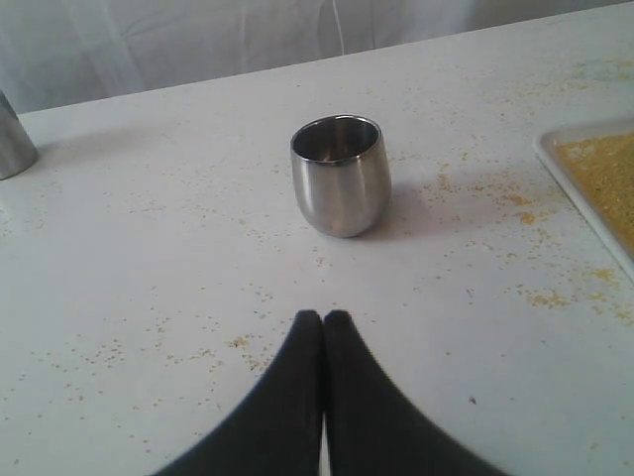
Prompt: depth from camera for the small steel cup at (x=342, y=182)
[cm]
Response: 33.2 cm

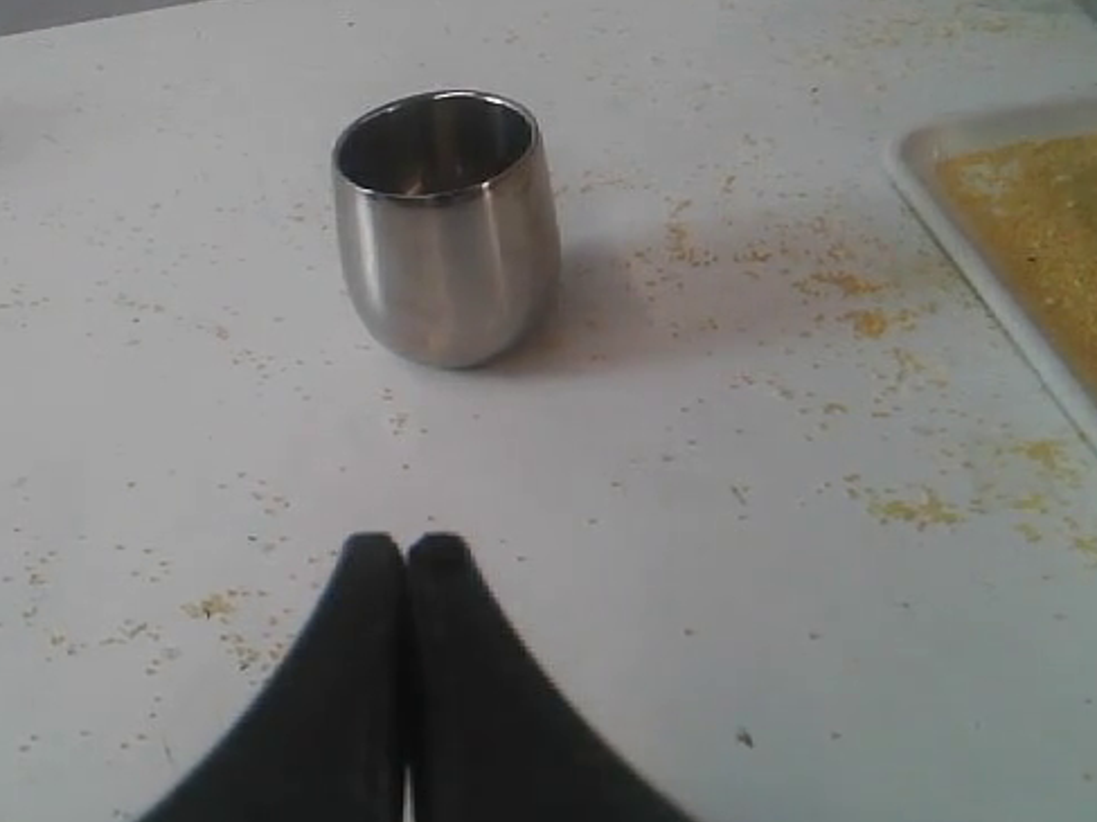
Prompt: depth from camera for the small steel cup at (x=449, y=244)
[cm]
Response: 33.2 cm

